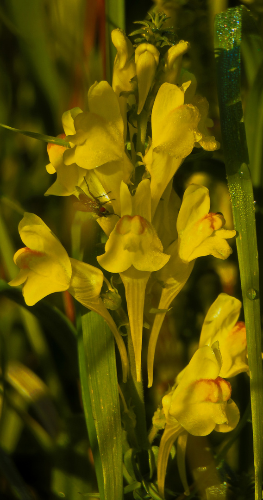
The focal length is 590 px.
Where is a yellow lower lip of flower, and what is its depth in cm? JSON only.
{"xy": [133, 247], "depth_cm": 8.5}
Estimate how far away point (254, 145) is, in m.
0.115
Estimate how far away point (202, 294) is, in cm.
12.9
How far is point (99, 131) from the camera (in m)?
0.087
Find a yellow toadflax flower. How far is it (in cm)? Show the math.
Position in the image: (186, 251)
Edge pixels: (149, 386), (207, 190)
Span in the image = sqrt((207 - 149)**2 + (386 - 190)**2) = 204 px
True span ~ 3.2 cm
Depth = focal length * true span / span in the image = 590 * 3.2 / 204 = 9.3 cm
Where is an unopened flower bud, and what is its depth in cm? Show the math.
Position in the image: (145, 70)
Edge pixels: (139, 114), (148, 43)
Span in the image = sqrt((148 - 139)**2 + (114 - 43)**2) = 72 px
True span ~ 1.0 cm
Depth = focal length * true span / span in the image = 590 * 1.0 / 72 = 8.2 cm
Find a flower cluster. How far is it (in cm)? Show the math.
Position in the image: (142, 226)
Edge pixels: (114, 30), (163, 492)
Span in the image = sqrt((163 - 114)**2 + (492 - 30)**2) = 465 px
True span ~ 7.2 cm
Depth = focal length * true span / span in the image = 590 * 7.2 / 465 = 9.1 cm
